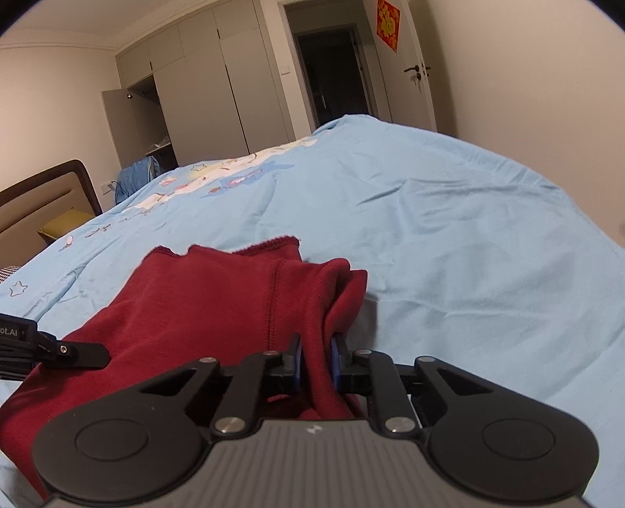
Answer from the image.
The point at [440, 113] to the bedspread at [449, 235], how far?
Around 2.63 meters.
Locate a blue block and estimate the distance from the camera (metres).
I can't answer that: there isn't a blue block in the photo.
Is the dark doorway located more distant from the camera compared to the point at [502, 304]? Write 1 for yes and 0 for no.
1
